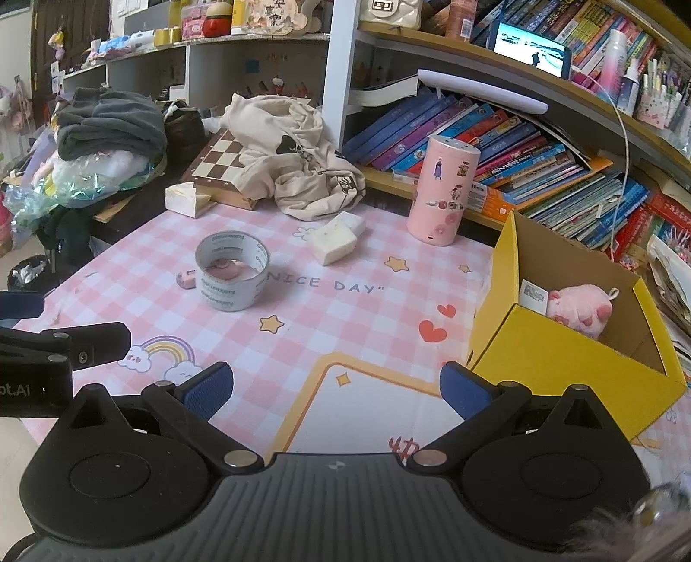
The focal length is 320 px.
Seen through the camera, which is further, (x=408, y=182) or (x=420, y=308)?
(x=408, y=182)

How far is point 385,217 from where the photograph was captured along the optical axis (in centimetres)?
55.6

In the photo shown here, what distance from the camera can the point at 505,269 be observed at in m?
0.294

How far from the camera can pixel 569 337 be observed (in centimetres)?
20.7

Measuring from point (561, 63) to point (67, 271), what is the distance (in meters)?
0.931

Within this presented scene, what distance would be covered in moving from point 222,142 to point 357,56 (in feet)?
1.013

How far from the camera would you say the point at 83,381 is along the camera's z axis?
242 millimetres

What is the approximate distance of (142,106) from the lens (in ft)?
1.490

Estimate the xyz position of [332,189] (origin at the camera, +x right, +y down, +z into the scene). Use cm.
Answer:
(-0.2, -17.6, 55.7)

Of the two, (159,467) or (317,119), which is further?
(317,119)

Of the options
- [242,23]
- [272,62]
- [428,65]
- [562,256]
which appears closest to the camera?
[562,256]

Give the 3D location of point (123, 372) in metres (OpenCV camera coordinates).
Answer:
(-0.207, 0.083, 0.262)

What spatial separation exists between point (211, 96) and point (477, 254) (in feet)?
2.505

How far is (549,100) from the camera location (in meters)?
0.455

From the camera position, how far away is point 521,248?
1.268 feet

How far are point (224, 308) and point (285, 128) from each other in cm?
32.2

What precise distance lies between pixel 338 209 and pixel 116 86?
90.8cm

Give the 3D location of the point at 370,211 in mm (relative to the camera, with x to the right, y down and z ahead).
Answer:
(67, -138, 569)

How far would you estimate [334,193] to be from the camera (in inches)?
21.60

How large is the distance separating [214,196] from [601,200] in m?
0.746

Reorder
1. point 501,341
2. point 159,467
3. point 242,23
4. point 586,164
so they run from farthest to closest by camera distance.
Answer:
point 242,23 > point 586,164 > point 501,341 > point 159,467

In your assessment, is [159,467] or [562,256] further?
[562,256]

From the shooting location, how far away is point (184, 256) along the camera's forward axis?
0.410 m
